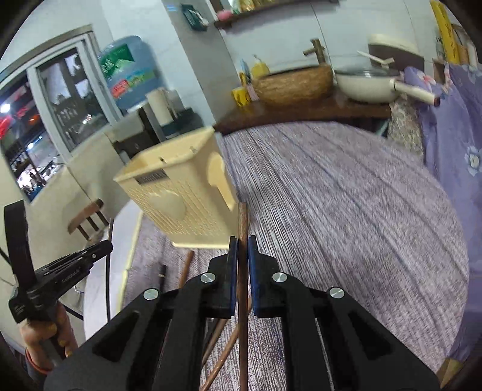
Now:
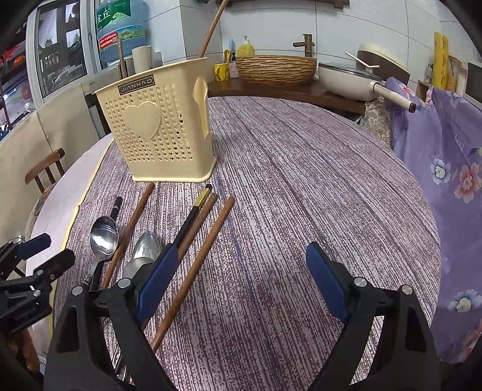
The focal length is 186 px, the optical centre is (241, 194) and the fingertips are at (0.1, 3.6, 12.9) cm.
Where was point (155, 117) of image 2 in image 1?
[178, 203]
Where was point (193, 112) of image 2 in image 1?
[212, 195]
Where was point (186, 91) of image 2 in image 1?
[200, 181]
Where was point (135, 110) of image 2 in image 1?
[157, 198]
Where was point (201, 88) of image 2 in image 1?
[217, 164]
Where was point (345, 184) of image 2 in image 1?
[375, 232]
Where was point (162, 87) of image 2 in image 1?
[177, 181]
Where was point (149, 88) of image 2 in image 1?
[165, 181]
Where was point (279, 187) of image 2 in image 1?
[309, 249]
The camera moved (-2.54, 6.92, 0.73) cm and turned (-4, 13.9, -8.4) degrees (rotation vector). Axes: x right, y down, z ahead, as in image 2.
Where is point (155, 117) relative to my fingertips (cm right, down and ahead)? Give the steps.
In image 1: (178, 203)
Lens distortion: too large to triangulate
Estimated depth ≈ 17.9 cm
Right of the camera ≈ -9.6 cm
Down from the camera ≈ -8.7 cm
From the fingertips = (right, down, depth) - fingertips = (-9.6, -8.7, 17.9) - (0.1, 3.6, 12.9) = (-9.7, -12.3, 5.0) cm
Is that point where the fingertips would close? no
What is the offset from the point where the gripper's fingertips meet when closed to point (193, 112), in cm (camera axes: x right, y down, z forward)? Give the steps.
In image 1: (212, 195)
Lens distortion: too large to triangulate
Estimated depth ≈ 18.0 cm
Right of the camera ≈ -5.1 cm
Down from the camera ≈ -8.8 cm
From the fingertips = (right, down, depth) - fingertips = (-5.1, -8.8, 18.0) - (0.1, 3.6, 12.9) = (-5.2, -12.4, 5.1) cm
Is that point where the fingertips would close? no
